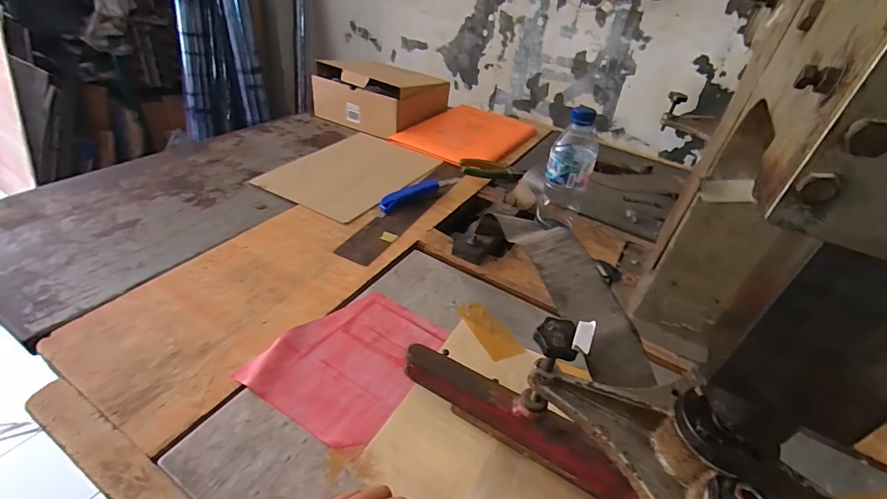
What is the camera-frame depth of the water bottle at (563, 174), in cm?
63.9
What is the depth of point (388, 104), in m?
0.999
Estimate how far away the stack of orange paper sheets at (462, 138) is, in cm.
102.1
